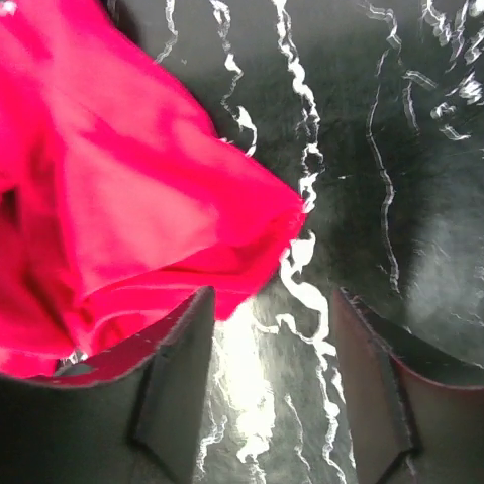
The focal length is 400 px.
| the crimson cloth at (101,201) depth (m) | 0.209 |
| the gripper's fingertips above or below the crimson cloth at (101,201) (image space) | below |
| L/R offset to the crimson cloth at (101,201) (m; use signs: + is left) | +0.091 |
